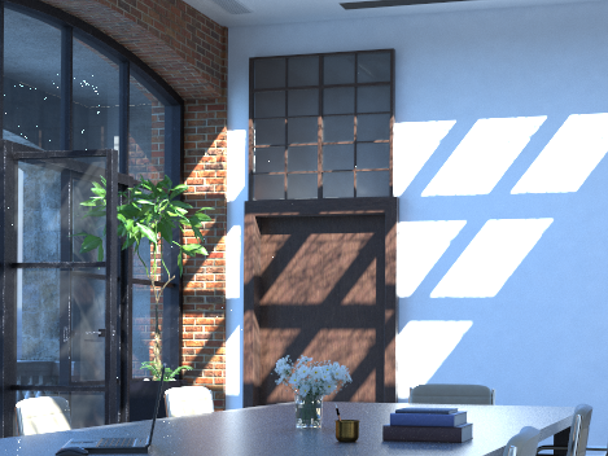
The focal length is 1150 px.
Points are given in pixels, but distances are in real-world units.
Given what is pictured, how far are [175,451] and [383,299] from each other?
6294mm

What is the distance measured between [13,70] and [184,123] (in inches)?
97.5

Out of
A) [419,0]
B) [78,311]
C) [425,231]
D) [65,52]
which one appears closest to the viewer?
[78,311]

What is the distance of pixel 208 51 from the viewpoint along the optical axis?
10.3m

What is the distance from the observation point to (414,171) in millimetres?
9873

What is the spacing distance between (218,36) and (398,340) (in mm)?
3135

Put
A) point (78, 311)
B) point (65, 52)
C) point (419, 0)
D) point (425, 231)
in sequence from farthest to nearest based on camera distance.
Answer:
point (419, 0), point (425, 231), point (65, 52), point (78, 311)

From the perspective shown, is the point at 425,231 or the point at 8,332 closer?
the point at 8,332

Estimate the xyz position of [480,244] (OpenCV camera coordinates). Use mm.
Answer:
(1482, 133, 9613)

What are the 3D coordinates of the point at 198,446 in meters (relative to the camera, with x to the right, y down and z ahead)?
(-0.36, 0.74, 3.91)

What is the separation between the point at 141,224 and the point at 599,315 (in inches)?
146

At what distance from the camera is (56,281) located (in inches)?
313

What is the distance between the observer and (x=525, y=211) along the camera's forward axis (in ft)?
31.2

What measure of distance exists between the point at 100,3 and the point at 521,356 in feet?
14.0

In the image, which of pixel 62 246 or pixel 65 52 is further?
pixel 65 52

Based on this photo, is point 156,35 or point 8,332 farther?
point 156,35

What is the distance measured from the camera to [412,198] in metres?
9.86

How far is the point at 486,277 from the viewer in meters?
9.56

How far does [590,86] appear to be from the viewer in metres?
9.43

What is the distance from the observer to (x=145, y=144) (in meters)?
10.1

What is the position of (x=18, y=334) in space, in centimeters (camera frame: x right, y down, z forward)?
(-194, 74, 801)

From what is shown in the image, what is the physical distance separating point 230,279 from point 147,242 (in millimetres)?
823

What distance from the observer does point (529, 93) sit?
9598 millimetres
